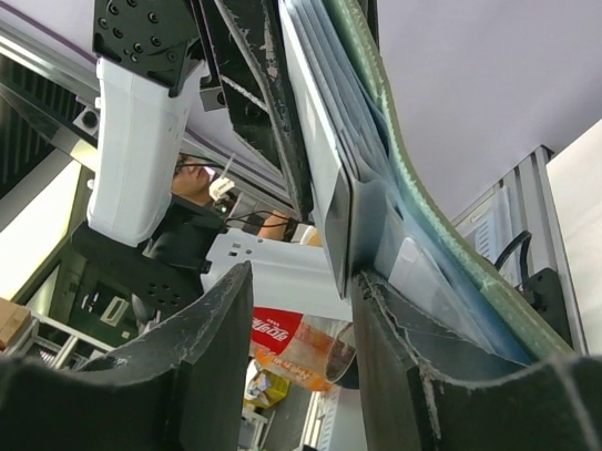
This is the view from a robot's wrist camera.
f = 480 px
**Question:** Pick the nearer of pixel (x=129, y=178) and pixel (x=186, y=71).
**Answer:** Pixel (x=186, y=71)

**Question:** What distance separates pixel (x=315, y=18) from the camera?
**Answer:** 11.4 centimetres

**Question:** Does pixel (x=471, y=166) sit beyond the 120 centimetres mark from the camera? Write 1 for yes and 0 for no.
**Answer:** 0

